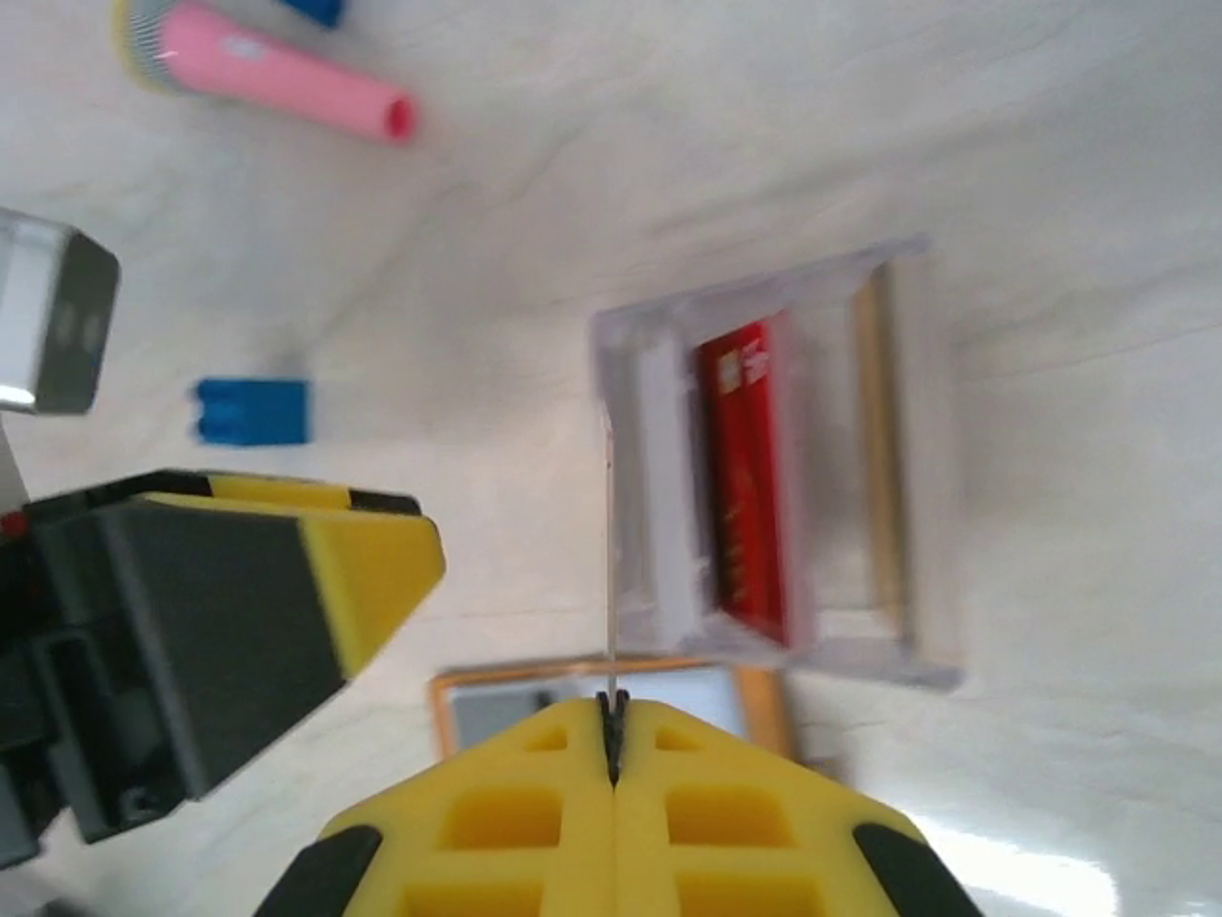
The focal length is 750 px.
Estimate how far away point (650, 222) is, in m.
0.268
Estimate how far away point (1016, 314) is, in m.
0.212
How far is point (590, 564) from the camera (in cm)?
28.8
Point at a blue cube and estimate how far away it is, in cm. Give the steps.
Location: (251, 409)
Opposite edges: (252, 379), (252, 446)
Span in pixels = 446 − 379 = 67 px
Physical span ≈ 3.0 cm
Depth = focal length × physical span ÷ span in pixels = 750 × 3.0 ÷ 67 = 33.6 cm
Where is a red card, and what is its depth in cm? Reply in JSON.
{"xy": [745, 480], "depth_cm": 20.9}
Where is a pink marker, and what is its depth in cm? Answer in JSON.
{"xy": [270, 79], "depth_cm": 32.6}
